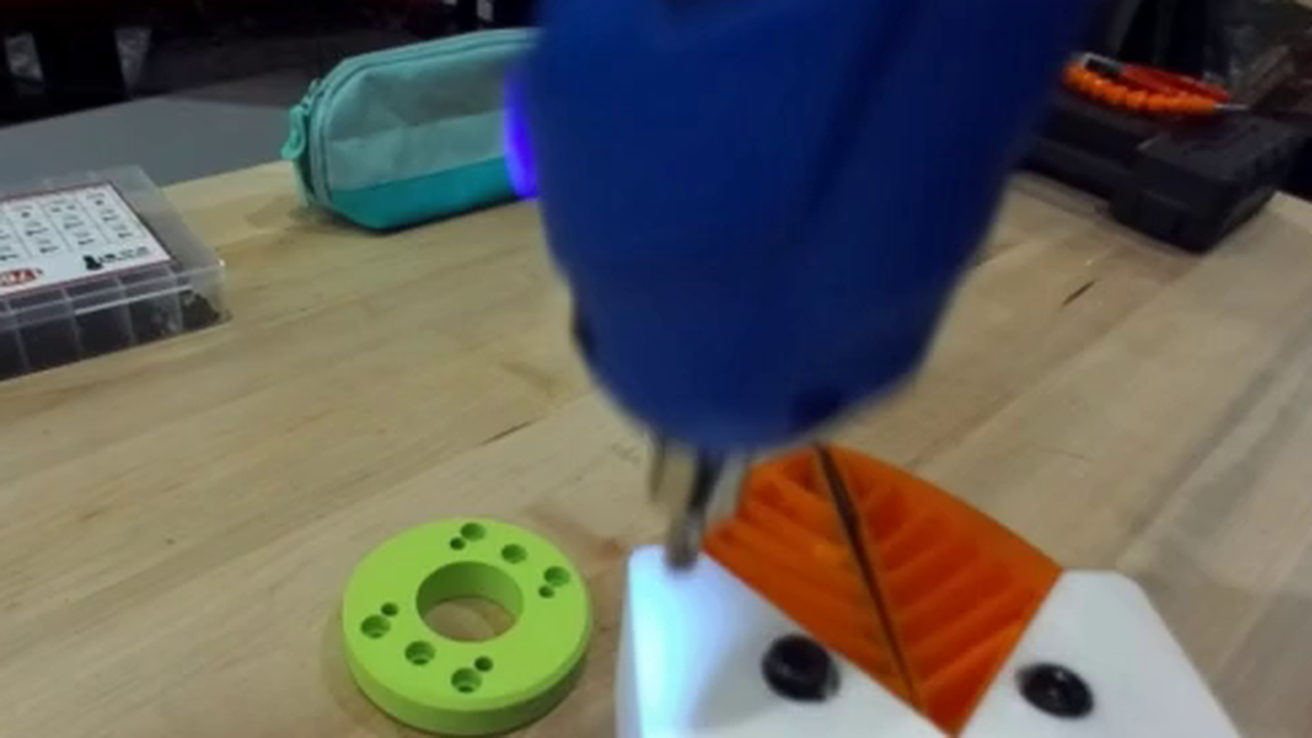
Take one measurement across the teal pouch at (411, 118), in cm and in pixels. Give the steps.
Actual size ≈ 10.1 cm
Opposite edges: (396, 46), (432, 219)
Apparent size = √((432 - 396)² + (219 - 46)²) = 177 px
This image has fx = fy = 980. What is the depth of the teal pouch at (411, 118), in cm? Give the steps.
Distance = focal length · actual size / apparent size = 980 · 10.1 / 177 = 55.9 cm
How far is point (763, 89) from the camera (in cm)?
6.9
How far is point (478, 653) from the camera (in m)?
0.333
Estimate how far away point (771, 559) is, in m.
0.117
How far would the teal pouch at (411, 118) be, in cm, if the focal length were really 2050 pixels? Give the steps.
Distance = focal length · actual size / apparent size = 2050 · 10.1 / 177 = 117.0 cm
